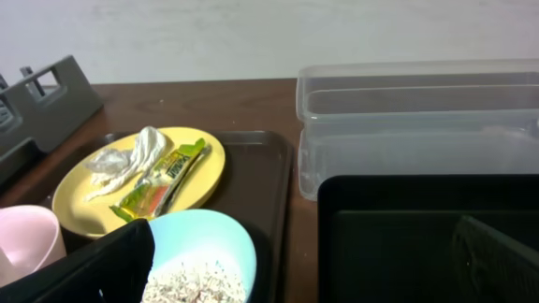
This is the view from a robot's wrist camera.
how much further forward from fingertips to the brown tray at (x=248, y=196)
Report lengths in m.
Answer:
~0.204 meters.
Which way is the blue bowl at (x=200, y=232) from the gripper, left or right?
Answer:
Left.
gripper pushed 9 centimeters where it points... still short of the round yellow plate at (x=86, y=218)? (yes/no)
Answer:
Yes.
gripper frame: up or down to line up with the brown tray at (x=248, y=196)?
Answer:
Down.
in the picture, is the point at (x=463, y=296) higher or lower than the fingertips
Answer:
Lower.
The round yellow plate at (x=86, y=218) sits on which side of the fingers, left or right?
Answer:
Left.
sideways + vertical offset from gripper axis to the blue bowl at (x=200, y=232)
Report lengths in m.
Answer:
0.083 meters left; 0.113 meters down.
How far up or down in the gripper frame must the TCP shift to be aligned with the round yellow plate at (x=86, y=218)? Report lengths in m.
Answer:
0.137 meters down.
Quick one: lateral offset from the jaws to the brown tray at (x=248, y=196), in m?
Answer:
0.055 meters left.
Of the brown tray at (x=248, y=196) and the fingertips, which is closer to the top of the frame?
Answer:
The brown tray at (x=248, y=196).
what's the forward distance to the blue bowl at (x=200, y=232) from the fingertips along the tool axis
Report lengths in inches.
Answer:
~5.0 inches.
